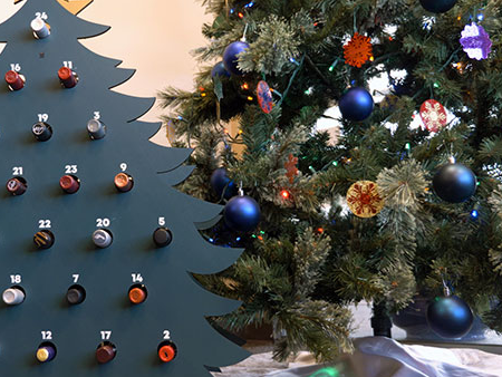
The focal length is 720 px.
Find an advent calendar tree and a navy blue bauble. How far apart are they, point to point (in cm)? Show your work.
Advent calendar tree: at (49, 245), depth ≈ 124.4 cm
Navy blue bauble: at (450, 317), depth ≈ 120.9 cm
Gap in the image plane ≈ 69.2 cm
Depth gap = 124.4 - 120.9 = 3.5 cm
Total distance = √(gap in the image plane² + depth gap²) = √(69.2² + 3.5²) = 69.3 cm
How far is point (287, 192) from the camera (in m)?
1.35
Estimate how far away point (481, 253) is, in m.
1.30
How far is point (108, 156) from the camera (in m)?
1.26
